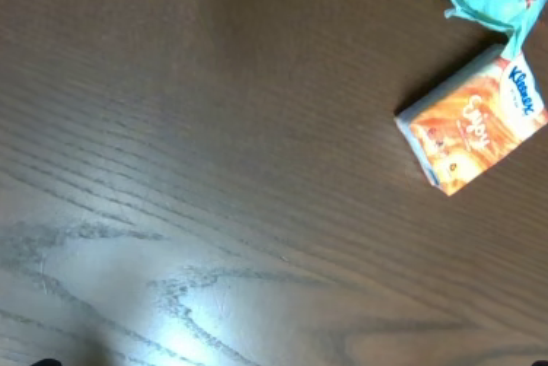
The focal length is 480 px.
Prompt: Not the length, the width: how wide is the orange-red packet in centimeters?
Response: roughly 5.3 centimetres

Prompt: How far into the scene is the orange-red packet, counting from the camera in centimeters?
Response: roughly 25.8 centimetres

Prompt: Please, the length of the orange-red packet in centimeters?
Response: roughly 7.5 centimetres

